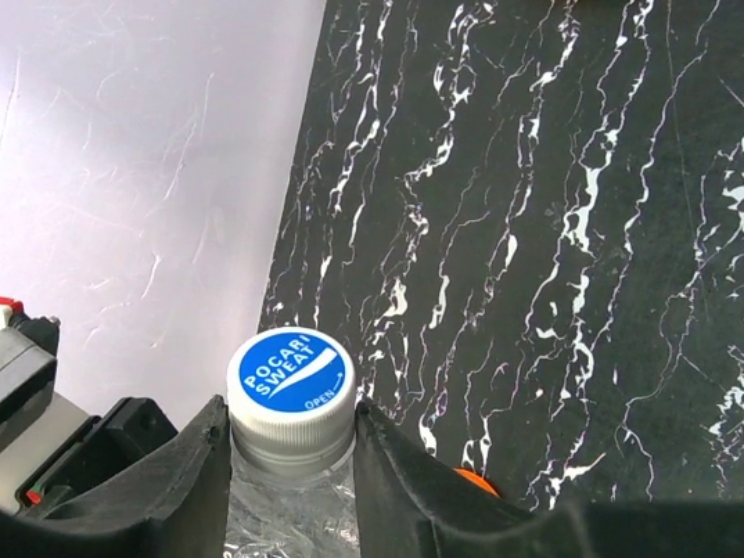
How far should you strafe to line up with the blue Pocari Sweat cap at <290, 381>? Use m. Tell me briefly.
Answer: 0.001 metres left to line up with the blue Pocari Sweat cap at <290, 381>.
